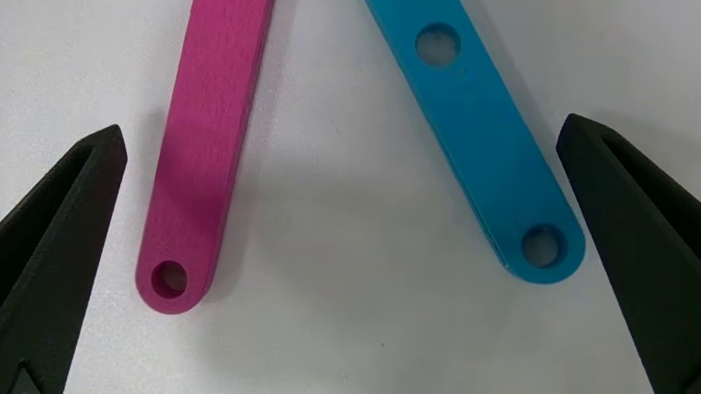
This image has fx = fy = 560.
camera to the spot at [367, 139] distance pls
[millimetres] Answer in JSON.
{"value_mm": 136}
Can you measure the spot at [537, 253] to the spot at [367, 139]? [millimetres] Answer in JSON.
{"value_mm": 46}
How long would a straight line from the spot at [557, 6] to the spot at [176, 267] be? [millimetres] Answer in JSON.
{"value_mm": 110}
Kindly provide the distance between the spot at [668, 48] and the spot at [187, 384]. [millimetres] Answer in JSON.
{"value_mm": 139}
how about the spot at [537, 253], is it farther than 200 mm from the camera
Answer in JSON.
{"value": false}
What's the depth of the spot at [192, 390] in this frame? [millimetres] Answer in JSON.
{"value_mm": 139}
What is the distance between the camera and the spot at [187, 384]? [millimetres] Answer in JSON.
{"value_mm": 139}
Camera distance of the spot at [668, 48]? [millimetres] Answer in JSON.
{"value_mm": 133}
